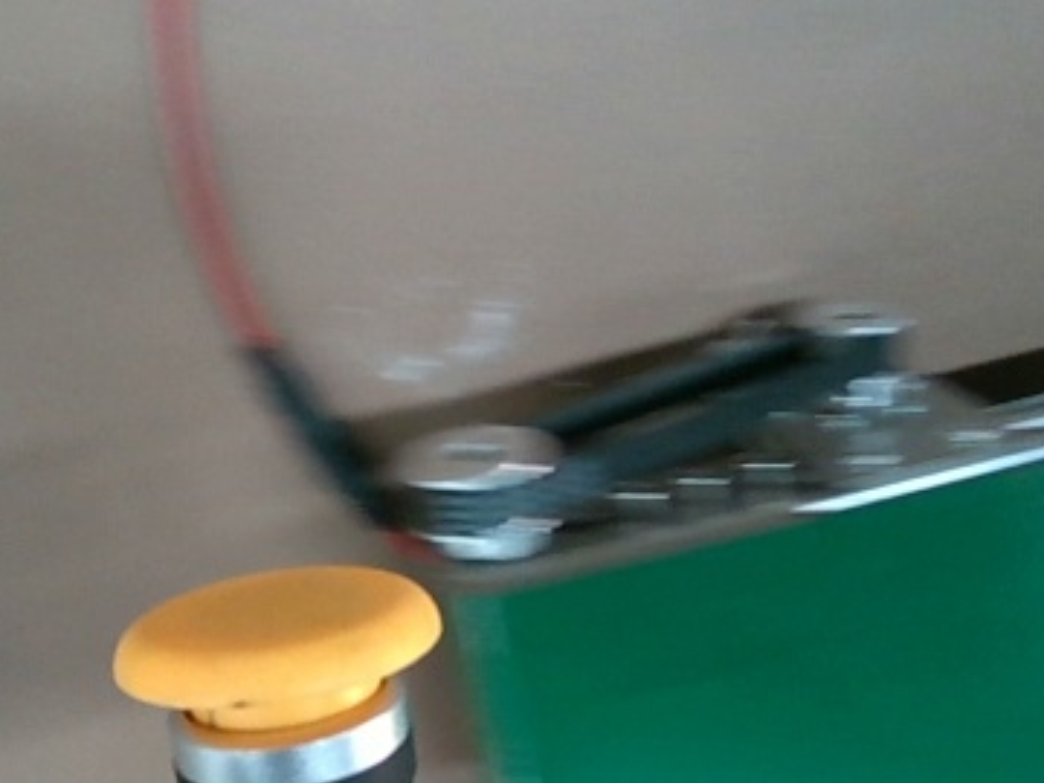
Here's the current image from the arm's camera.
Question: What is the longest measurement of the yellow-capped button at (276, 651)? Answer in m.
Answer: I make the yellow-capped button at (276, 651) about 0.039 metres.

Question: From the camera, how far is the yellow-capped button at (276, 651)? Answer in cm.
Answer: Somewhere near 12.7 centimetres.

